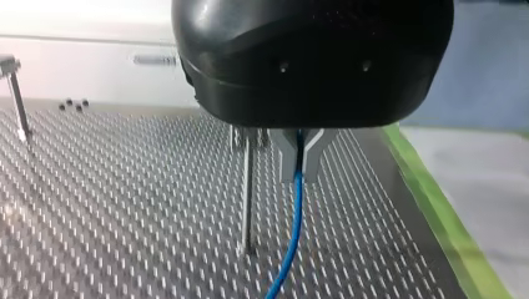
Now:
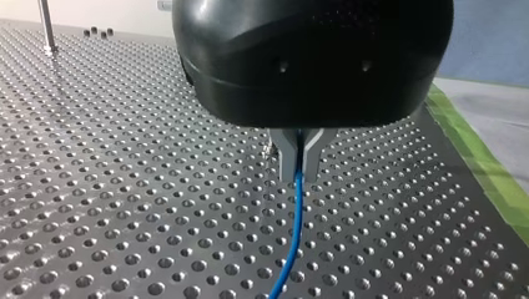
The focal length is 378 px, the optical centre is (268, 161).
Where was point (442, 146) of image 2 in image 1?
[414, 223]
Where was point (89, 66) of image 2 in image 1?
[61, 150]
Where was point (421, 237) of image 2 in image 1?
out of view
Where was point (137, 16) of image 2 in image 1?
[116, 71]
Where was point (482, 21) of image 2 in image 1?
[451, 63]
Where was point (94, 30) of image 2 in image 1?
[69, 103]
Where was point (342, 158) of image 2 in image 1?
[316, 250]
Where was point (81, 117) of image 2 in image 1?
[52, 223]
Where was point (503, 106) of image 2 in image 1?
[475, 161]
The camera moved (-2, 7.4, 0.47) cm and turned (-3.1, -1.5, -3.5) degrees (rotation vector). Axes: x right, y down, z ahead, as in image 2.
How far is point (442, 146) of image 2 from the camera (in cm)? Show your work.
Match in image 1: (414, 223)
Lens distortion: small
Without the rotation = (414, 223) rotated by (3.1, 1.5, 3.5) degrees = (421, 212)
Parallax in y = 212 − 146 = 66 px
Pixels from centre = 212 − 161 = 51 px
Depth = (focal length × move down − pixels from centre × move ahead) ÷ parallax = (378 × 7.4 − 51 × 0.47) ÷ 66 = (2797.2 − 23.97) ÷ 66 = 2773.23 ÷ 66 = 42.0 cm
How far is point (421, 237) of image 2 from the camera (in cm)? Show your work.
Match in image 1: out of view, so can't triangulate
Depth by eye ≈ 28.2 cm
